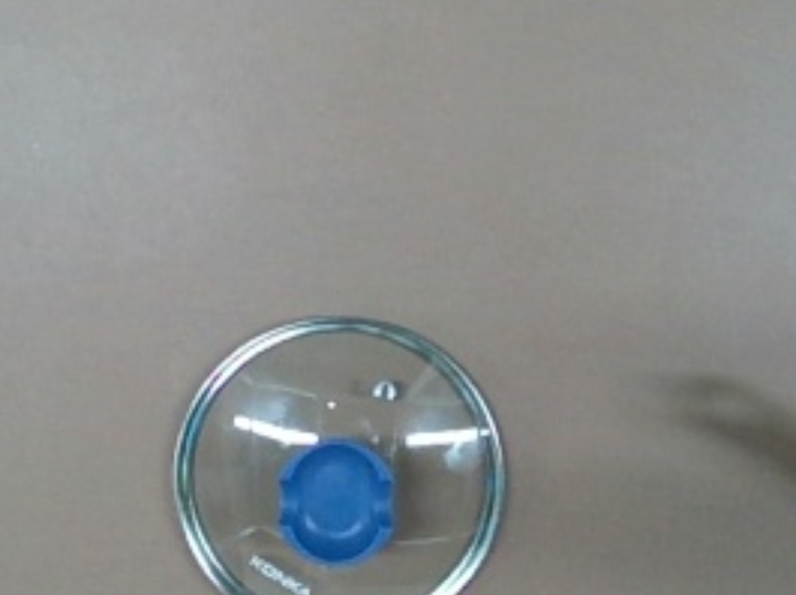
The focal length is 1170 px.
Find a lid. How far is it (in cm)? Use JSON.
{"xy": [337, 464], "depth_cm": 56.4}
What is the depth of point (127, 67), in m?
0.605
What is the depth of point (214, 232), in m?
0.610
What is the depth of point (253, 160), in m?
0.607
